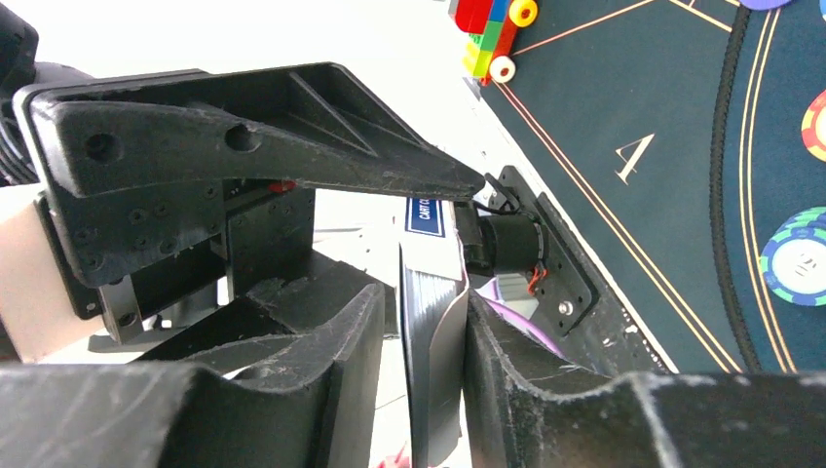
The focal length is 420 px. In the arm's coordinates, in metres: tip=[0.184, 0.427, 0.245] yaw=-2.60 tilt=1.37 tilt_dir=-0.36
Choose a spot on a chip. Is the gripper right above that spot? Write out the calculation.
Chip: pixel (793, 258)
Going straight down, the gripper lands at: (801, 298)
Offset right in the image ≈ -0.002 m
Offset up in the image ≈ 0.020 m
Image right, in the arm's axes = (cos(yaw), sin(yaw)) = (cos(-2.60), sin(-2.60)) = (-0.857, -0.516)
Image up, in the arm's axes = (-sin(yaw), cos(yaw)) = (0.516, -0.857)
Move = offset right · image right + offset up · image up = -0.002 · (-0.857, -0.516) + 0.020 · (0.516, -0.857) = (0.012, -0.016) m
Goal = tip + move = (0.184, 0.427) + (0.012, -0.016) = (0.196, 0.411) m
Distance to move = √(0.012² + (-0.016)²) = 0.02000 m
Lined up (within 0.02 m)? 0.02000 ≥ 0.02, so no
